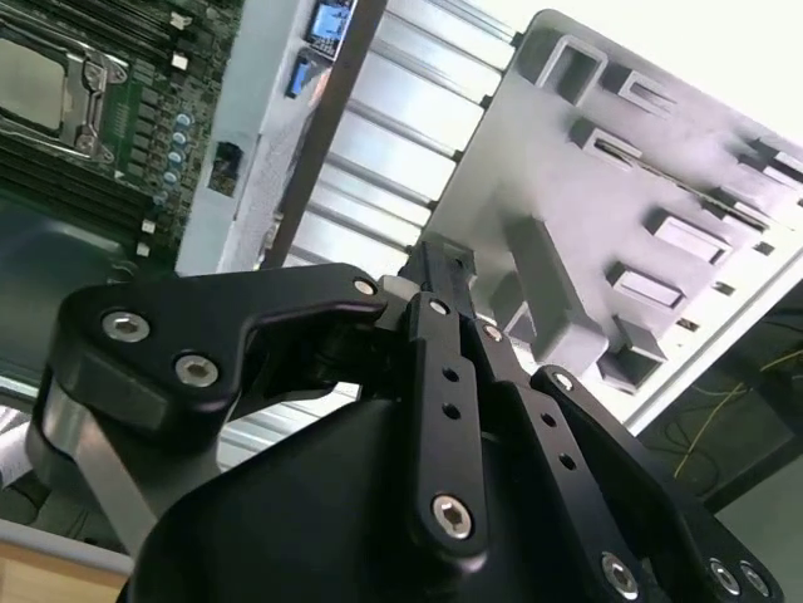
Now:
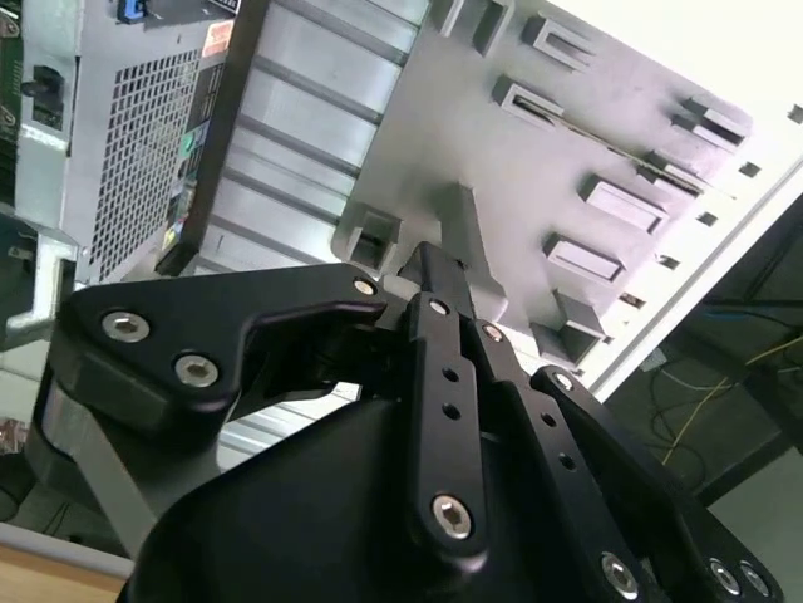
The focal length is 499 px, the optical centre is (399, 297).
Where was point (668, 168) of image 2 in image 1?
[737, 206]
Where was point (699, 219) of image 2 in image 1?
[756, 248]
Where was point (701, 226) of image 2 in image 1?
[758, 255]
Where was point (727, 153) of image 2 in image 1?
[789, 189]
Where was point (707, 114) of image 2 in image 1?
[777, 157]
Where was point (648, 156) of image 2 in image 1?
[714, 192]
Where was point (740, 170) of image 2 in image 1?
[799, 203]
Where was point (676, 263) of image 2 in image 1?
[732, 289]
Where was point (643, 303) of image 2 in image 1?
[697, 327]
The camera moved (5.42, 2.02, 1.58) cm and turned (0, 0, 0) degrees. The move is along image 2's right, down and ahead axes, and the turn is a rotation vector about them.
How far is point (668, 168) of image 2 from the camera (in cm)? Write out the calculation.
In image 1: (737, 206)
Lens distortion: small
Without the rotation = (737, 206) rotated by (0, 0, 0) degrees = (737, 206)
Disparity in x = 737 - 668 = 69 px
Pixels from centre = 737 - 399 = 338 px
Depth = (focal length * move right - pixels from centre * move ahead) / disparity = (499 * 5.42 - 338 * 1.58) / 69 = (2704.58 - 534.04) / 69 = 2170.54 / 69 = 31.5 cm
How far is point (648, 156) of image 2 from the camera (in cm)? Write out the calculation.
In image 1: (714, 192)
Lens distortion: small
Without the rotation = (714, 192) rotated by (0, 0, 0) degrees = (714, 192)
Disparity in x = 714 - 648 = 66 px
Pixels from centre = 714 - 399 = 315 px
Depth = (focal length * move right - pixels from centre * move ahead) / disparity = (499 * 5.42 - 315 * 1.58) / 66 = (2704.58 - 497.7) / 66 = 2206.88 / 66 = 33.4 cm
